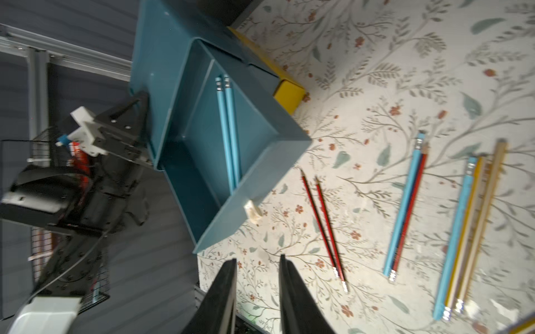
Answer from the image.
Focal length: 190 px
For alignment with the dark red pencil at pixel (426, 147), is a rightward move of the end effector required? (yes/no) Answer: yes
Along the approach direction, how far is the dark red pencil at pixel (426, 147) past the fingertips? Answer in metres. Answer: Something like 0.157 metres.
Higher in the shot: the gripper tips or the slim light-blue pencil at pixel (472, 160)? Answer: The slim light-blue pencil at pixel (472, 160) is higher in the shot.
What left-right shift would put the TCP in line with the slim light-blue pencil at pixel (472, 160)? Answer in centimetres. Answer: It's 23.3 centimetres to the right.
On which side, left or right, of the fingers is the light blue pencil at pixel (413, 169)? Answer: Pretty sure it's right.
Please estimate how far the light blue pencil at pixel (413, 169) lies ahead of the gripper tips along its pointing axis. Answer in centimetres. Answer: Approximately 15.1 centimetres.
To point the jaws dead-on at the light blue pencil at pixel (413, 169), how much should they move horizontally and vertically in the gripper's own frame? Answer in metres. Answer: It's 0.197 metres to the right and 0.026 metres down in the gripper's frame.
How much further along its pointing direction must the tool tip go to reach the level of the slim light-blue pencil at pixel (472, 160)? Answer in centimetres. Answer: Around 12.5 centimetres to go.
